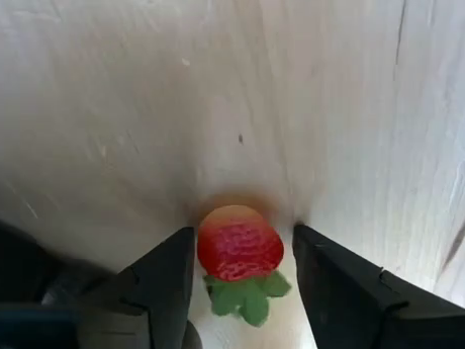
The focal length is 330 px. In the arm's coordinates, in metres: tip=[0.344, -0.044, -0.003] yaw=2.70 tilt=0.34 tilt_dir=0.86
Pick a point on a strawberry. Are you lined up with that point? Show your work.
Strawberry: at (239, 243)
Going straight down, the gripper lands at: (247, 242)
Error right in the picture ≈ -0.003 m
Error up in the picture ≈ 0.013 m
Picture right, in the arm's axes = (cos(yaw), sin(yaw)) = (cos(2.70), sin(2.70)) = (-0.904, 0.427)
Picture up, in the arm's axes = (-sin(yaw), cos(yaw)) = (-0.427, -0.904)
Move = error right × picture right + error up × picture up = -0.003 × (-0.904, 0.427) + 0.013 × (-0.427, -0.904) = (-0.003, -0.013) m
Goal = tip + move = (0.344, -0.044) + (-0.003, -0.013) = (0.341, -0.057) m
Length of the move = √((-0.003)² + (-0.013)²) = 0.013 m
Lined up (within 0.02 m)? 0.013 < 0.02, so yes
